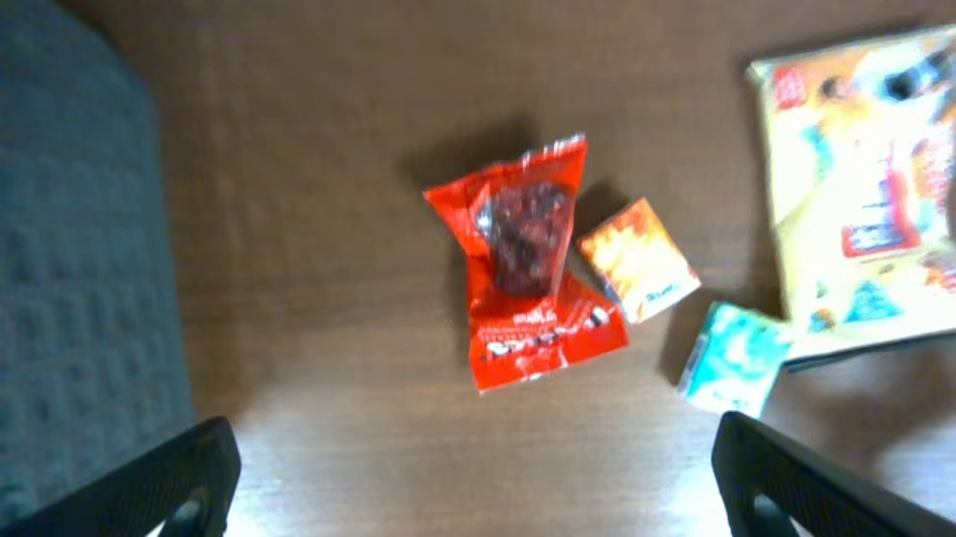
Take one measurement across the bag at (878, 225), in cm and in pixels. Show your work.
True size ≈ 20.2 cm
Edges: (851, 44), (895, 339)
Apparent size = √((895 − 851)² + (339 − 44)²) = 298 px
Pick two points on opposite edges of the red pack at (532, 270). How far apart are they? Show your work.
True size ≈ 14.4 cm
Edges: (504, 164), (559, 367)
Apparent size = √((559 − 504)² + (367 − 164)²) = 210 px
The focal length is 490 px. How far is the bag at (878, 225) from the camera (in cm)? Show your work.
Depth = focal length × true size / apparent size = 490 × 20.2 / 298 = 33.2 cm
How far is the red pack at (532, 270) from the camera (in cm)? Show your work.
Depth = focal length × true size / apparent size = 490 × 14.4 / 210 = 33.6 cm
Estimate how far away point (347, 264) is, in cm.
37.0
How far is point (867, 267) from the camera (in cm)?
32.4
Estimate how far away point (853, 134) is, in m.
0.319
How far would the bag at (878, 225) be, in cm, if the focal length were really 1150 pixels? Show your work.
Depth = focal length × true size / apparent size = 1150 × 20.2 / 298 = 78.0 cm
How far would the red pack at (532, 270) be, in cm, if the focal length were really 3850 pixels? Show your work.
Depth = focal length × true size / apparent size = 3850 × 14.4 / 210 = 264.0 cm
